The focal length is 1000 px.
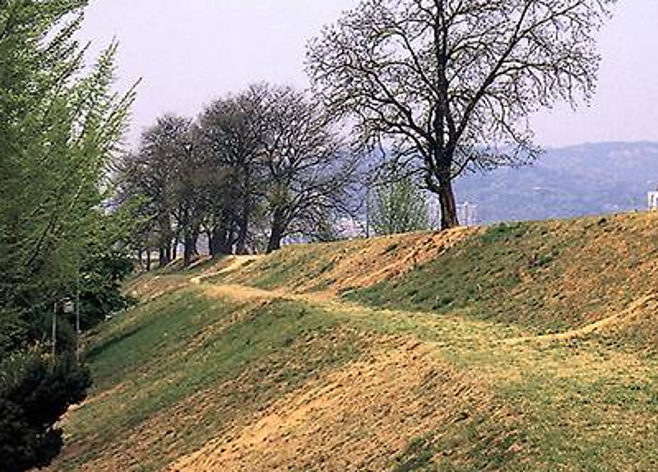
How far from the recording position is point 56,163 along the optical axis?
1877 centimetres

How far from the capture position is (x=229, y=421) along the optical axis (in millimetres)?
25019

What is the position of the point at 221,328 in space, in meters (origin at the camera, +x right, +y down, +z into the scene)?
(-4.06, 3.48, 38.23)

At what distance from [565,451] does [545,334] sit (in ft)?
29.2

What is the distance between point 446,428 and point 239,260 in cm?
5714

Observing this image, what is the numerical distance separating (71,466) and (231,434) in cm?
861

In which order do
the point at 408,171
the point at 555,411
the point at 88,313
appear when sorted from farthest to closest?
the point at 88,313
the point at 408,171
the point at 555,411

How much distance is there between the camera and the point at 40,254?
803 inches

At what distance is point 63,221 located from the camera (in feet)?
65.8

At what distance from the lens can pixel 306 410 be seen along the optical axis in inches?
841

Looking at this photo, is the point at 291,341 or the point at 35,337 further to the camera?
the point at 35,337

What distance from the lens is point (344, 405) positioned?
1995 cm

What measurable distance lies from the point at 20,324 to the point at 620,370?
13.3 metres

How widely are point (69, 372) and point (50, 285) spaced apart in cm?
490

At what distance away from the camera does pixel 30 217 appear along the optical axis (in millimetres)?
17909

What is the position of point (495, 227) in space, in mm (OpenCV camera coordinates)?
(5413, -266, 32249)

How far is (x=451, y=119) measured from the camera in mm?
38849

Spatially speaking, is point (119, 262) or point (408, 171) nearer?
point (408, 171)

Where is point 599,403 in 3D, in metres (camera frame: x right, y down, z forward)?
(3.86, 2.39, 14.16)

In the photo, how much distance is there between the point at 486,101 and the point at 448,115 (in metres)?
1.57

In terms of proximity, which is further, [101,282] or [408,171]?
[101,282]

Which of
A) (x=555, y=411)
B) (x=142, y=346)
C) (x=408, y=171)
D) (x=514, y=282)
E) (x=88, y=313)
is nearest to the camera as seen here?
(x=555, y=411)

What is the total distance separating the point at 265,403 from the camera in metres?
24.8
